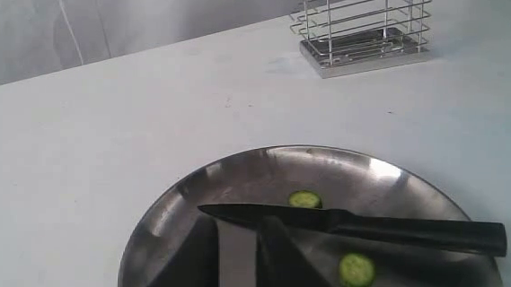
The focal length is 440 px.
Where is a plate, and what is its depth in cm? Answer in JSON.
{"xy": [242, 156], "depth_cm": 42.1}
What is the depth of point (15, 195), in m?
0.424
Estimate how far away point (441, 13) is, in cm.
78.0
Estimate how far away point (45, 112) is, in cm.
58.5
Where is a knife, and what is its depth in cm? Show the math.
Position in the image: (376, 230)
Opposite edges: (210, 215), (506, 240)
Size in the image = √((506 - 210)² + (240 - 215)²) = 297 px
Real size ≈ 20.8 cm
Depth = focal length · real size / size in the image = 440 · 20.8 / 297 = 30.8 cm
